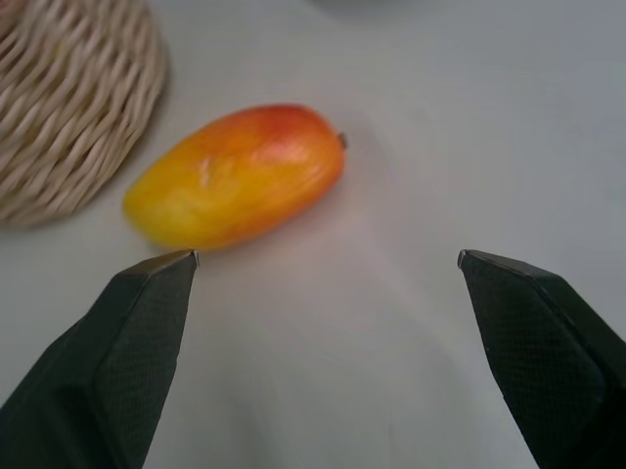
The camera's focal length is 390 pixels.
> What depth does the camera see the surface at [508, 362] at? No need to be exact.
8 cm
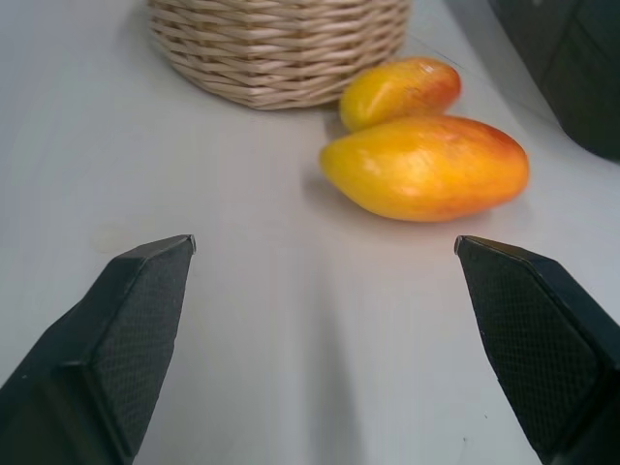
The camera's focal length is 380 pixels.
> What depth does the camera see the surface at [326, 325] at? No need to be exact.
18 cm
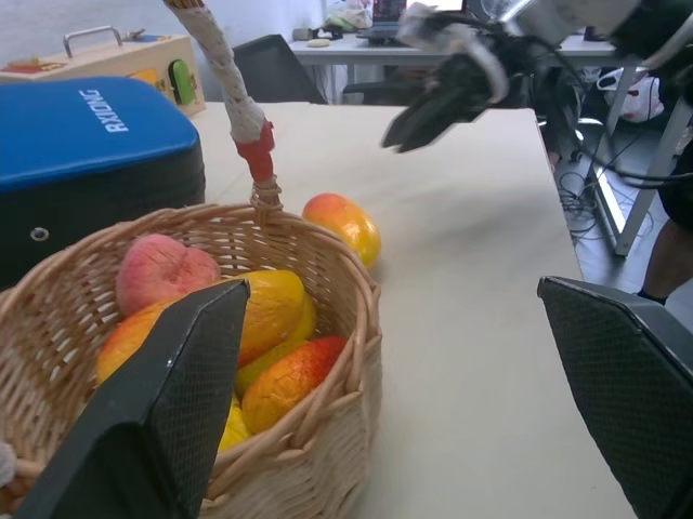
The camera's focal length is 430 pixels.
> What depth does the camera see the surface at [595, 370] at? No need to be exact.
8 cm
